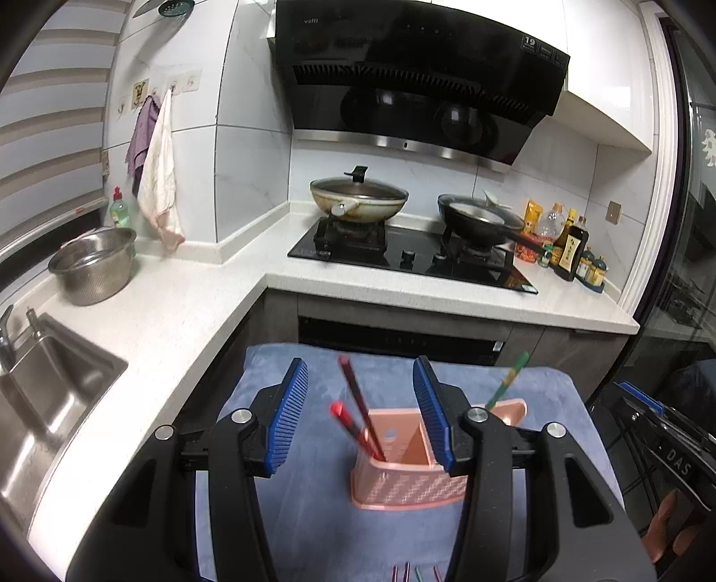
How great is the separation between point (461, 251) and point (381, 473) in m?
0.798

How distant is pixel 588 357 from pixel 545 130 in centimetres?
97.1

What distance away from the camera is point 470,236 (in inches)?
32.28

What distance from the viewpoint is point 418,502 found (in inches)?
10.07

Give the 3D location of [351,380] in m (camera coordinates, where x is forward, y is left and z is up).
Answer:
(0.185, 0.005, -0.063)

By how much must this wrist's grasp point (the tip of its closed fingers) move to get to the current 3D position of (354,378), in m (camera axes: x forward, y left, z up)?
(0.055, 0.003, -0.027)

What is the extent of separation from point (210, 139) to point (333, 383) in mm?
597

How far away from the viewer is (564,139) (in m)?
0.862

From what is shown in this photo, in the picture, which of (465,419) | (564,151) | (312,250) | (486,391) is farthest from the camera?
(564,151)

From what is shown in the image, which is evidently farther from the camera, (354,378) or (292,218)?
(292,218)

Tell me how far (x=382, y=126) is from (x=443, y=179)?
34.5 centimetres

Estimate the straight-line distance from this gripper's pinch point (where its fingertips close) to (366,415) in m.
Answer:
0.111

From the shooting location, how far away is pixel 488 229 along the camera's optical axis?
75.6cm

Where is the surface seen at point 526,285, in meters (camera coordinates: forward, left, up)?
(0.746, -0.524, 0.015)

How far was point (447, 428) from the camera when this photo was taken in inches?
2.79

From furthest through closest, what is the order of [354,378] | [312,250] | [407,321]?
1. [312,250]
2. [407,321]
3. [354,378]

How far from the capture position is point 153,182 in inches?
19.66

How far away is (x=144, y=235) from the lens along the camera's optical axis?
0.629 meters

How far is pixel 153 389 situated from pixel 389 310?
0.543 metres

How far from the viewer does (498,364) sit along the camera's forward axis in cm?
75.2

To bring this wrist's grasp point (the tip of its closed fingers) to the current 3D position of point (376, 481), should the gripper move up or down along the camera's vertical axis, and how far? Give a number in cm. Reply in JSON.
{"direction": "down", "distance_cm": 14.8}

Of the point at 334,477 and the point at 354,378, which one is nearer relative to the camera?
the point at 354,378

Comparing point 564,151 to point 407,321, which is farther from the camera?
point 564,151

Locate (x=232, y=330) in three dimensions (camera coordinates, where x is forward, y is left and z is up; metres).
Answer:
(0.490, 0.244, -0.077)

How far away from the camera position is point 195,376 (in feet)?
1.201

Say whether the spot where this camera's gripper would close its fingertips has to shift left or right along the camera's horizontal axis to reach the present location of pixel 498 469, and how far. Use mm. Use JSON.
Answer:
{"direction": "right", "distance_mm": 35}

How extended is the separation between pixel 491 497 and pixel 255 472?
2.36 inches
